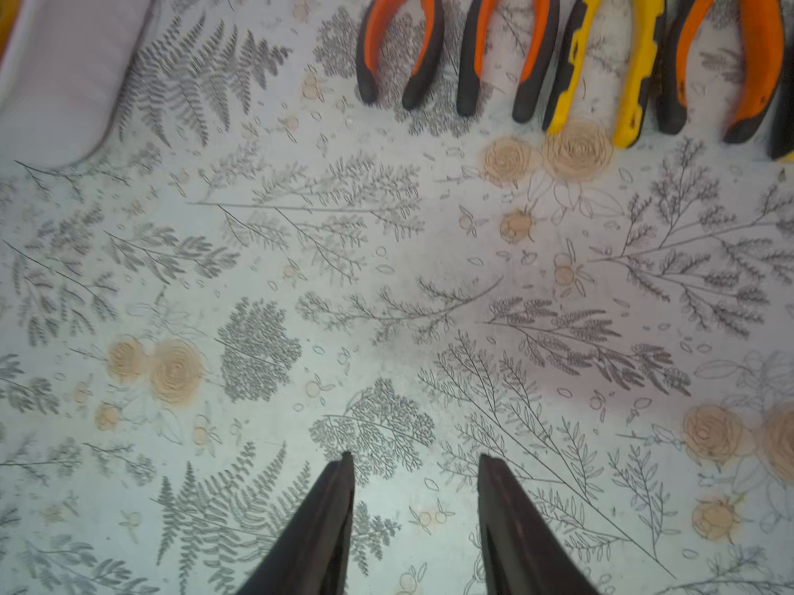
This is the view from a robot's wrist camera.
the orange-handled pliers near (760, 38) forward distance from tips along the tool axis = 153 mm
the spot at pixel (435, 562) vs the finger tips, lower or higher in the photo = lower
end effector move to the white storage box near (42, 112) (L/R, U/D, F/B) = 233 mm to the left, then 88 mm up, then 170 mm forward
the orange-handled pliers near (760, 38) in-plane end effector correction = 184 mm to the right, then 121 mm up
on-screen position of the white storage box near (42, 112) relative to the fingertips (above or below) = above
